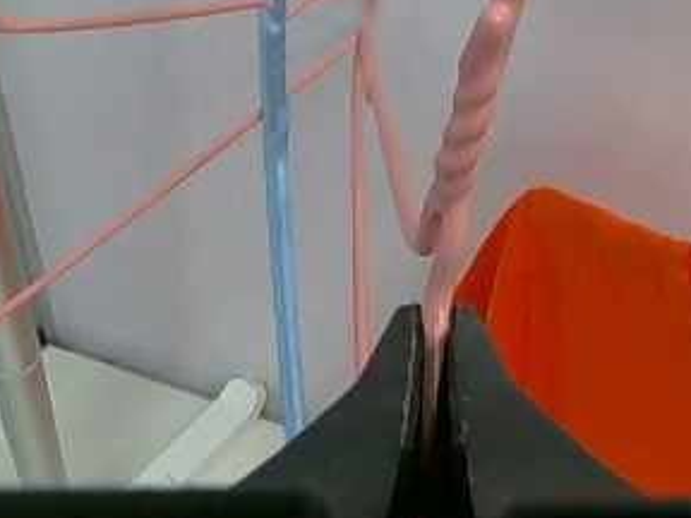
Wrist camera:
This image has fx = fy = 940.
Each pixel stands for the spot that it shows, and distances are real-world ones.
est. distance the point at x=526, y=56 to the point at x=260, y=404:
38cm
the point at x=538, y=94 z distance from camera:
47cm
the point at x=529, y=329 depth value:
42cm
